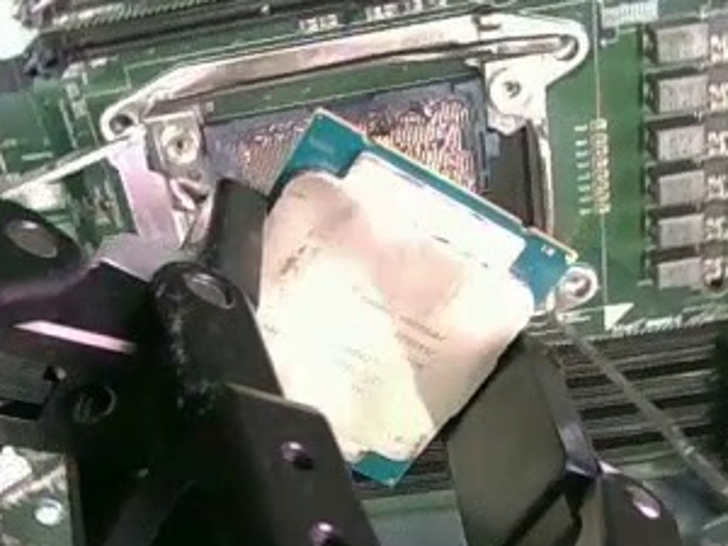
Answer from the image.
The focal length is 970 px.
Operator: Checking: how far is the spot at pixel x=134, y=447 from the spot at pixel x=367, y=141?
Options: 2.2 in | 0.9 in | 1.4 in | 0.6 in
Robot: 2.2 in
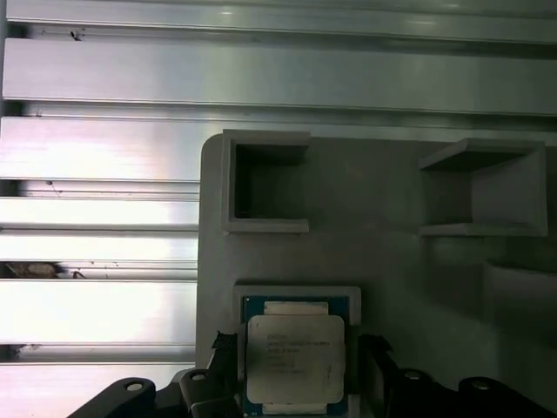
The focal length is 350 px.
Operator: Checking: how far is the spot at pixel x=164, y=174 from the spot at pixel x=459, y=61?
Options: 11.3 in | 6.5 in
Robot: 6.5 in
